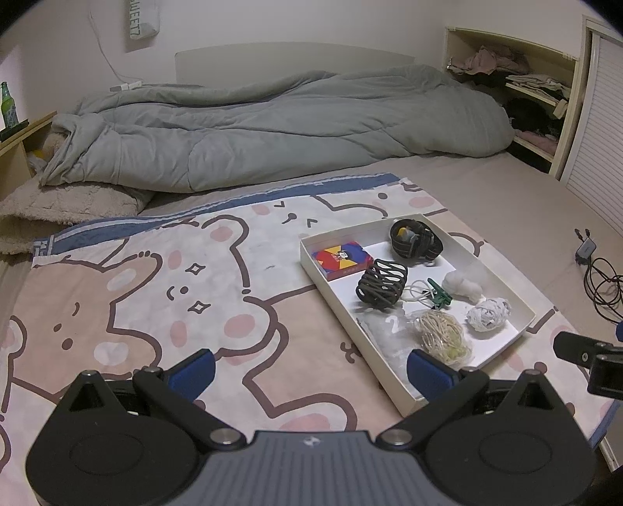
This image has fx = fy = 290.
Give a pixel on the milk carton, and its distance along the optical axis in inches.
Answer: I don't see any milk carton in this image.
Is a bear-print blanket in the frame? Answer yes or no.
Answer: yes
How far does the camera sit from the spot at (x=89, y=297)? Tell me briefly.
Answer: In camera coordinates, the spot at (x=89, y=297) has a depth of 16.7 in.
